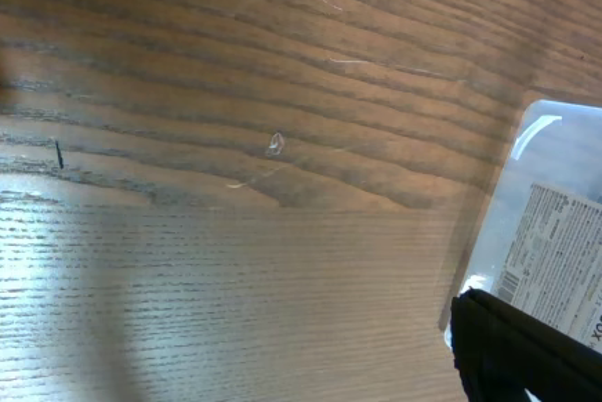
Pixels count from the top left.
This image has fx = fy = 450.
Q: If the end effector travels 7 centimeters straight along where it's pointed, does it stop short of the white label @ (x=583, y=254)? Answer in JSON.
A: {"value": true}
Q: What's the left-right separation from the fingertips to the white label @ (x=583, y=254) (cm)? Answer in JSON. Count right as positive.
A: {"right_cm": 15.9}
